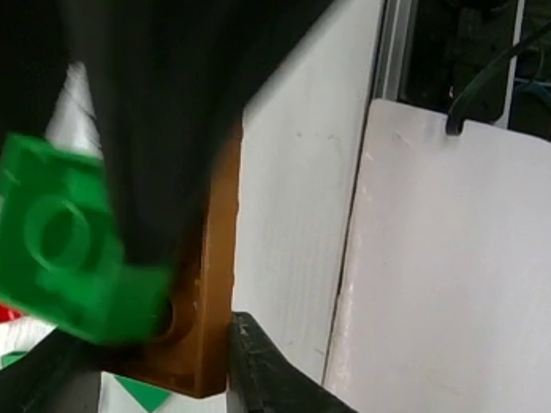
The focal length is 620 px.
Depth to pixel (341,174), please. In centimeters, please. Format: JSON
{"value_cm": 42.0}
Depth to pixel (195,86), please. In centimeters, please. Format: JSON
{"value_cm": 8.5}
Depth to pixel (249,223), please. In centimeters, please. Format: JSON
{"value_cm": 40.1}
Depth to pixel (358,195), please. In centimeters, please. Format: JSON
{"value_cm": 41.7}
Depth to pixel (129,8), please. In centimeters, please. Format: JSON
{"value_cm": 7.3}
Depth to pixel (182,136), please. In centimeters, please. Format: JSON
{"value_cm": 8.9}
